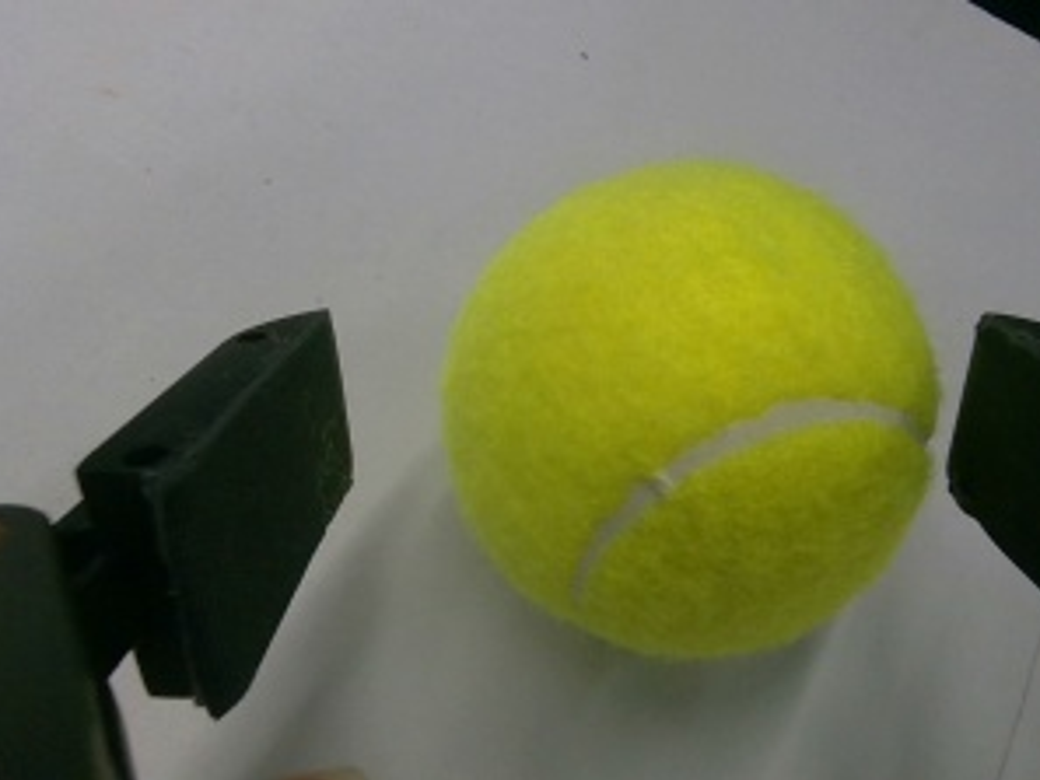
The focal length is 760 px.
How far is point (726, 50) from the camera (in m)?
0.20
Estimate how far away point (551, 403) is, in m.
0.08
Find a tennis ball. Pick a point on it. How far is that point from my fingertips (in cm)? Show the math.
Where the fingertips would meet: at (635, 386), depth ~ 10.8 cm
Tennis ball: at (691, 407), depth ~ 7.7 cm
Ahead = object depth - fingertip depth = 7.7 - 10.8 = -3.1 cm
Right of the fingertips ~ 0.4 cm
Down from the fingertips ~ 0.3 cm
Distance = sqrt(ahead**2 + right**2 + down**2) = sqrt((-3.1)**2 + 0.4**2 + 0.3**2) = 3.1 cm
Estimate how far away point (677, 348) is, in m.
0.08
